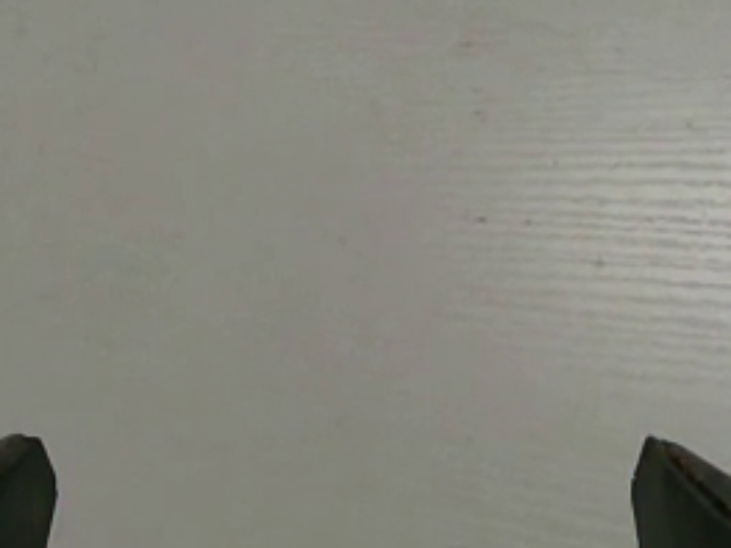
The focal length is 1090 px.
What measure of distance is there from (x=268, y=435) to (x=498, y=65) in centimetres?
12.8

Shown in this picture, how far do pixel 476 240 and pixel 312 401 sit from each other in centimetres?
6.9

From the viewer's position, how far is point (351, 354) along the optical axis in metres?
0.320

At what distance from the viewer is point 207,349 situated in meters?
0.345

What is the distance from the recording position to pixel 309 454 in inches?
12.63

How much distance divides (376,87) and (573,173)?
7.0 cm

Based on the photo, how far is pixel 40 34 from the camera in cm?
40.4

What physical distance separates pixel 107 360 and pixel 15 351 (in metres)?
0.042

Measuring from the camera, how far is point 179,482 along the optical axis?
34.2cm

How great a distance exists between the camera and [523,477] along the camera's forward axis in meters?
0.288

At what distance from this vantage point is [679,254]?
0.279m

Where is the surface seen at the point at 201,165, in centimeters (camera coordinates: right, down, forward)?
(-5.3, -3.5, 35.8)

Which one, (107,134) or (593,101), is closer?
(593,101)

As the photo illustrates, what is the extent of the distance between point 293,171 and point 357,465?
93mm

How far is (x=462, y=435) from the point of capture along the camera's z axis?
0.298 metres

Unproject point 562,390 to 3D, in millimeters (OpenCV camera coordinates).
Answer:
(52, 31, 287)

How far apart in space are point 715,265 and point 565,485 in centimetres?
6.8

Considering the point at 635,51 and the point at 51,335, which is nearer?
the point at 635,51

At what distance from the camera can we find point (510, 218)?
0.303m

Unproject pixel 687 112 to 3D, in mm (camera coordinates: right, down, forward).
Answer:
(84, -42, 284)

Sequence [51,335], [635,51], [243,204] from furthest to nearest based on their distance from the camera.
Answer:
[51,335]
[243,204]
[635,51]

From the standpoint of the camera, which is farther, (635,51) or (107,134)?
(107,134)

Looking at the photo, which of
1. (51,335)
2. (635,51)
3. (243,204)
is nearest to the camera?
(635,51)
